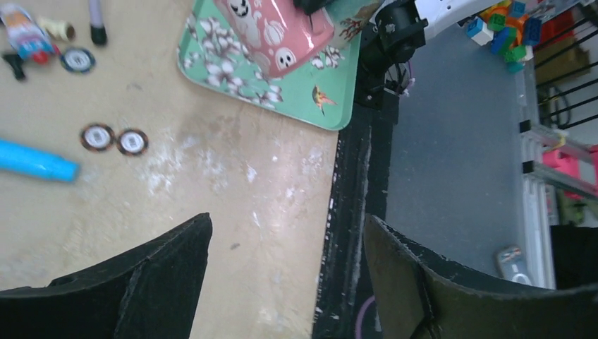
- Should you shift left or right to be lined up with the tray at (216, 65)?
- left
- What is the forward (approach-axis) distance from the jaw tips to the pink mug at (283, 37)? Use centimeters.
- around 17.7 cm
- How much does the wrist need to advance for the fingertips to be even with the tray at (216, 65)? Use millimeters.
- around 372 mm
